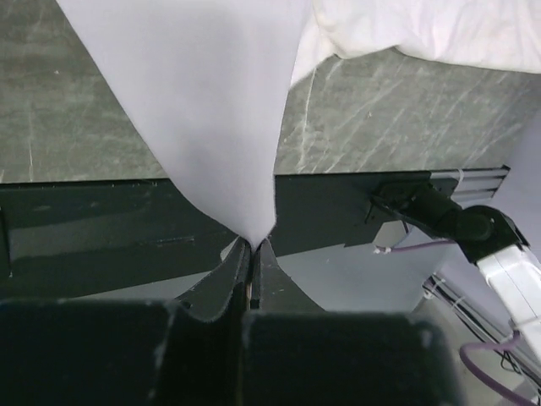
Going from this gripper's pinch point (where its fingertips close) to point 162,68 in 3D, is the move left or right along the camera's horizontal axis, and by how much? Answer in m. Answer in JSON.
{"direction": "left", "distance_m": 0.051}

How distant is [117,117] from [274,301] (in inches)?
8.58

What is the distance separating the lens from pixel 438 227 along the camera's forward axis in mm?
454

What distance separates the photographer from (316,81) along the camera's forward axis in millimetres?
312

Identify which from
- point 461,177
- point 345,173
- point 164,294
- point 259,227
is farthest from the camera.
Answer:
point 461,177

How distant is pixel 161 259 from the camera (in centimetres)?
33.2

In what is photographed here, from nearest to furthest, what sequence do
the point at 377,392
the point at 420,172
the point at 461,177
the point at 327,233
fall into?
the point at 377,392
the point at 327,233
the point at 420,172
the point at 461,177

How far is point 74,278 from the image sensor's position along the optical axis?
0.967 ft

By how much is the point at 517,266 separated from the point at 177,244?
0.388m

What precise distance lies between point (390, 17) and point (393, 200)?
0.807 feet

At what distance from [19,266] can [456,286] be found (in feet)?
2.670

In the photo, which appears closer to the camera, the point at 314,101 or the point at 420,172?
the point at 314,101

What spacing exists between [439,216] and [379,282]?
0.773 ft

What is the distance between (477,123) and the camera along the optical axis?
500 mm

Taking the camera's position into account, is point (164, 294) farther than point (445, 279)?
No

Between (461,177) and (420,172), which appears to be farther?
(461,177)

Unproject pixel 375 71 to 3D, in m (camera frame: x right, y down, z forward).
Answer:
(0.110, -0.139, 0.341)

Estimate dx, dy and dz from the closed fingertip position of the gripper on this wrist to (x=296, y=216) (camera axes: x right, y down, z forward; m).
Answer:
(0.039, -0.003, 0.255)

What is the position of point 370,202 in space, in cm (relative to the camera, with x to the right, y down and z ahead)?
(14.3, -0.4, 46.8)

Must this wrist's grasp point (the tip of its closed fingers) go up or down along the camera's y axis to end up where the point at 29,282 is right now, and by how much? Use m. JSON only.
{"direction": "down", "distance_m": 0.048}

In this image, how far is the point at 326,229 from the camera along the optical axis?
17.77 inches

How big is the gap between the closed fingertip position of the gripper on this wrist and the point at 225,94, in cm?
8.3

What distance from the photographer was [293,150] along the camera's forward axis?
34.7cm

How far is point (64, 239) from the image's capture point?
27.3cm

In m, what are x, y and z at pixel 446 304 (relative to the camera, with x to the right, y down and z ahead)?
(0.414, 0.231, 0.766)

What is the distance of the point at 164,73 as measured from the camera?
175 mm

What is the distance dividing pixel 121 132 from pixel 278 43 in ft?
0.465
